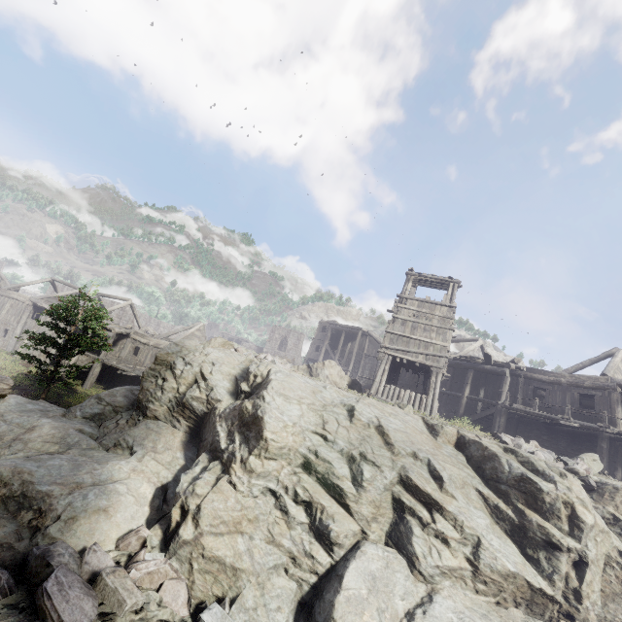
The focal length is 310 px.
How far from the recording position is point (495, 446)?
10.8 meters

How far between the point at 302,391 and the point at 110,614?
7.08 metres

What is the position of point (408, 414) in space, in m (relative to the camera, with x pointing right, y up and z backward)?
(3.86, -4.09, -12.29)

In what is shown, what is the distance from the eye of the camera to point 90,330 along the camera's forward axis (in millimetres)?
19875

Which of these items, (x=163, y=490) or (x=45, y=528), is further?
(x=163, y=490)

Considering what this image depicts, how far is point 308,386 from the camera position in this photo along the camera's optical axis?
1190cm

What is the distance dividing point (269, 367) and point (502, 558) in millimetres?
9240

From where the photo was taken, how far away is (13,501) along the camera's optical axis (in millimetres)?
8016

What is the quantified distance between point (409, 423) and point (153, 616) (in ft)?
29.0

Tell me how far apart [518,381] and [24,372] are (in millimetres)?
38886

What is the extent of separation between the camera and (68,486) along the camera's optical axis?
8844 mm

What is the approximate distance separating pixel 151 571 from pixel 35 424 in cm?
943

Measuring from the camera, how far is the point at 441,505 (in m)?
8.66

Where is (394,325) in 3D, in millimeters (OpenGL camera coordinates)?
(5089, -863, -19047)

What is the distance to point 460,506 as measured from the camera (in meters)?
8.73

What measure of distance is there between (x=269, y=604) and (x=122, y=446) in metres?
8.23

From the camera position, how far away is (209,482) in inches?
351

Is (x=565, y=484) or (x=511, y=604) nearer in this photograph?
(x=511, y=604)

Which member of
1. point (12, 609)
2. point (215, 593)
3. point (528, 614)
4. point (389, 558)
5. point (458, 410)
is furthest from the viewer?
point (458, 410)

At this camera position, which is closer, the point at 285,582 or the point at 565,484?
the point at 285,582

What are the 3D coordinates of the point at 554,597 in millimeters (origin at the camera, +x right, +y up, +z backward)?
(6477, -7614, -8273)

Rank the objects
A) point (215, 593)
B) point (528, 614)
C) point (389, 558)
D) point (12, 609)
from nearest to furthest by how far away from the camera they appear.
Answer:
point (12, 609) → point (215, 593) → point (389, 558) → point (528, 614)

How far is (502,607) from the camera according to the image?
8.35m
